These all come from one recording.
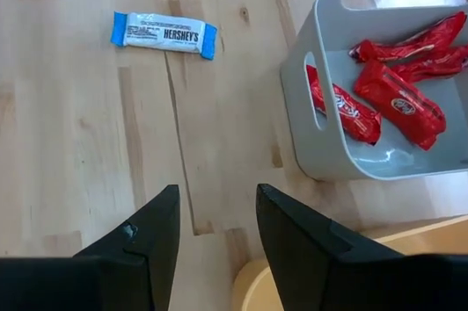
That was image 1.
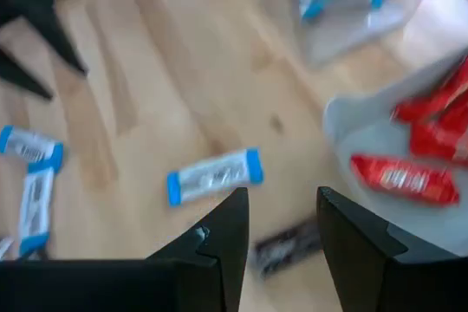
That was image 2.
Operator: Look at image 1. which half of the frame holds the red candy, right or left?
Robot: right
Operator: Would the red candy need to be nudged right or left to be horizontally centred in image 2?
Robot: left
